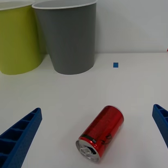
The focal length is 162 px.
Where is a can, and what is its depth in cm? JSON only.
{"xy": [101, 132], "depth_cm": 29.4}
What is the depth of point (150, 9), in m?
0.60
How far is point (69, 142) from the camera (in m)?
0.33
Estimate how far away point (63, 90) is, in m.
0.48
